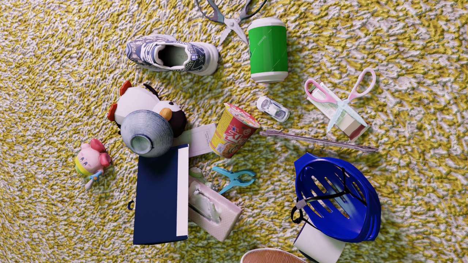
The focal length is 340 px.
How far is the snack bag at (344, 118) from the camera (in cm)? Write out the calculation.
Opposite edges: (311, 86), (362, 134)
Real span ≈ 16.2 cm
Span in the image = sqrt((362 - 311)^2 + (134 - 86)^2) = 70 px
Distance = focal length * real span / span in the image = 340 * 16.2 / 70 = 78.7 cm
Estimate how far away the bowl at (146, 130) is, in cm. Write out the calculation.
Opposite edges: (120, 133), (173, 133)
Real span ≈ 13.1 cm
Span in the image = 173 - 120 = 53 px
Distance = focal length * real span / span in the image = 340 * 13.1 / 53 = 84.0 cm
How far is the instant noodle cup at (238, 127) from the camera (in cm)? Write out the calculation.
Opposite edges: (249, 113), (213, 151)
Real span ≈ 12.9 cm
Span in the image = sqrt((249 - 213)^2 + (151 - 113)^2) = 52 px
Distance = focal length * real span / span in the image = 340 * 12.9 / 52 = 84.3 cm
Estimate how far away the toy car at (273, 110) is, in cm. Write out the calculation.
Opposite edges: (257, 99), (288, 117)
Real span ≈ 8.8 cm
Span in the image = sqrt((288 - 257)^2 + (117 - 99)^2) = 36 px
Distance = focal length * real span / span in the image = 340 * 8.8 / 36 = 83.1 cm
